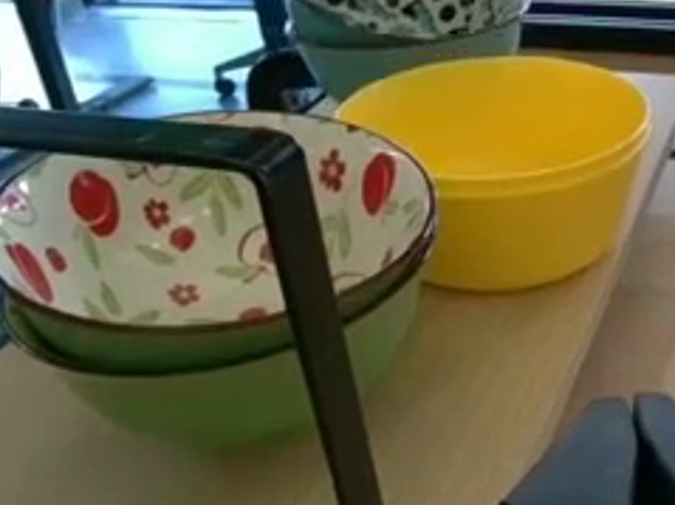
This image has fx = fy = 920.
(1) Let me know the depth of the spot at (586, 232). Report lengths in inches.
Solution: About 12.3 inches
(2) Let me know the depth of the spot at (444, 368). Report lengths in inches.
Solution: About 11.6 inches
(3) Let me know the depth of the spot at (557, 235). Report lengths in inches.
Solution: About 12.1 inches
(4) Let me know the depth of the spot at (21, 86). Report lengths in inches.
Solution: About 122.1 inches
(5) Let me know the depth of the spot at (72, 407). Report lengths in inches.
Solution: About 12.4 inches
